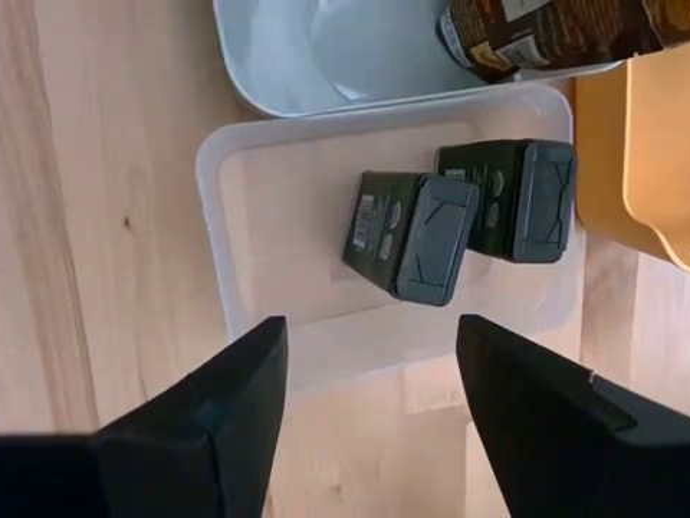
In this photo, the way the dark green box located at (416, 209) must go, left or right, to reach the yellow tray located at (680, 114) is right.
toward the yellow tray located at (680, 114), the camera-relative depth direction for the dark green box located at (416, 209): farther
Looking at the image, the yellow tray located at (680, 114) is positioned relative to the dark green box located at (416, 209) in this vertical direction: up.
